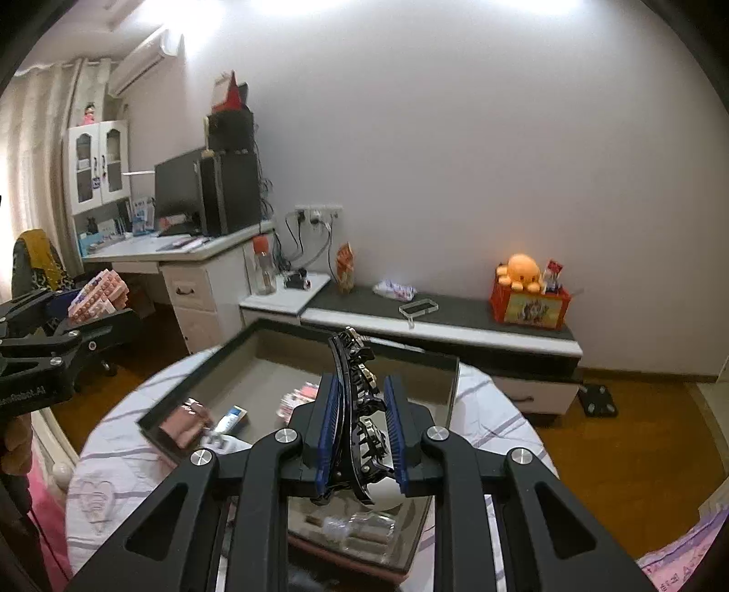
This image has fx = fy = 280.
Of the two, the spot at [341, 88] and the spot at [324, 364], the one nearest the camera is the spot at [324, 364].
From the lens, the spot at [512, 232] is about 1.075 m away.
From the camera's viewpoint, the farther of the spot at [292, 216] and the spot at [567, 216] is the spot at [292, 216].
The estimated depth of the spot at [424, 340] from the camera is 1.006 m.
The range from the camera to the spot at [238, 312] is 1.176 m.
